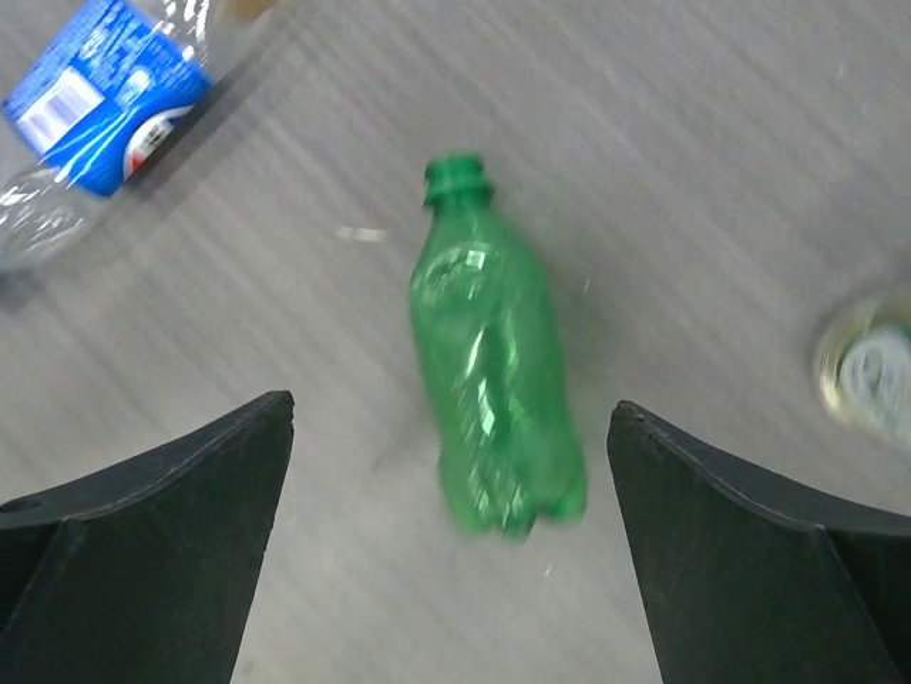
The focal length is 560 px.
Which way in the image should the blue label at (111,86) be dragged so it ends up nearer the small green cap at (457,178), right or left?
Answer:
right
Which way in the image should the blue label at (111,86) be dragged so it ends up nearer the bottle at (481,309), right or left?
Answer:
right
